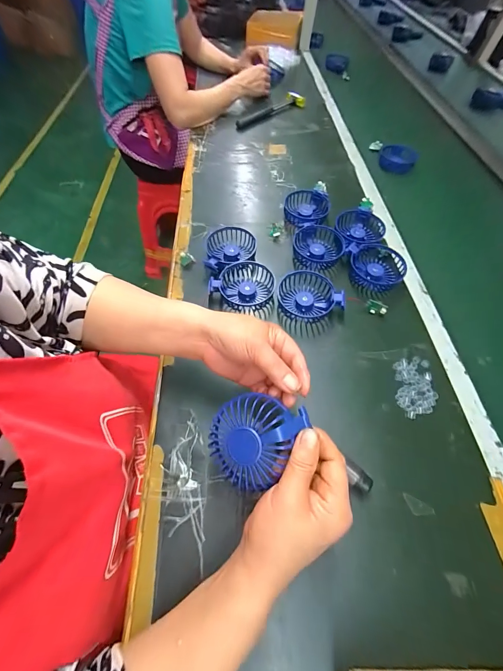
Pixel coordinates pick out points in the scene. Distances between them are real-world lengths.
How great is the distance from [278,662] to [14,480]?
280 millimetres

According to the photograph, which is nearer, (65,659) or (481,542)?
(65,659)

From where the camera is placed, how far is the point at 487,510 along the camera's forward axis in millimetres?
342

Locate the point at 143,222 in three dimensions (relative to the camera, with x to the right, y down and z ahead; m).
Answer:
(-0.423, -0.455, 1.110)

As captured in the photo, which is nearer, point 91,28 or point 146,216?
point 91,28

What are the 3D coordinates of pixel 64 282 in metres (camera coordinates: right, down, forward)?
(-0.208, -0.062, 0.322)

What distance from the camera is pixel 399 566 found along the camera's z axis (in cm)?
32.1

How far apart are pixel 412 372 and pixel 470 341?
0.38 meters

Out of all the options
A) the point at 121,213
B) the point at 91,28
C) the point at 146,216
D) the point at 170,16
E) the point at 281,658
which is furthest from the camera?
the point at 121,213

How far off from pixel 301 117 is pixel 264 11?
590 mm

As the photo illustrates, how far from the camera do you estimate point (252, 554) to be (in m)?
0.25

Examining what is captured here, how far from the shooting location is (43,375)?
24.5 centimetres

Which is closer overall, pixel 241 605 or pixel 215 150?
pixel 241 605

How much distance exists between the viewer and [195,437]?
0.38 meters

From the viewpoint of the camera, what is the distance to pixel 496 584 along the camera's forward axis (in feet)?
1.03

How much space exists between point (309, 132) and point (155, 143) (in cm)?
44.1

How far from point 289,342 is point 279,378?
5.0 cm

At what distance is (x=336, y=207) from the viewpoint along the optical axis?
25.21 inches

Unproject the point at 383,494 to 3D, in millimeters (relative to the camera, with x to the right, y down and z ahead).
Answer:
(150, 176, 352)

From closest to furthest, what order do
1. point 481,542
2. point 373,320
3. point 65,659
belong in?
point 65,659
point 481,542
point 373,320

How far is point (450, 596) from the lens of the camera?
0.31 metres

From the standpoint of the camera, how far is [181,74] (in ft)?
2.04

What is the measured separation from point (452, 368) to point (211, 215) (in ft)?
1.60
